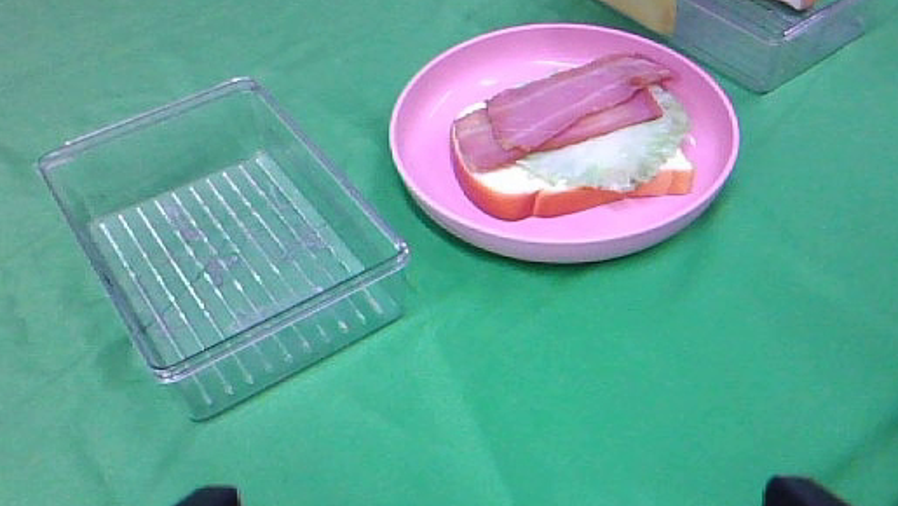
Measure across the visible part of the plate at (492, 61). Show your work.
Actual span ≈ 20.7 cm
Edges: (391, 143), (738, 143)
Span in pixels = 738 - 391 = 347 px
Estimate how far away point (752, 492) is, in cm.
39.7
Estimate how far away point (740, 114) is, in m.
0.576
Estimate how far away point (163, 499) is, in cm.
39.8
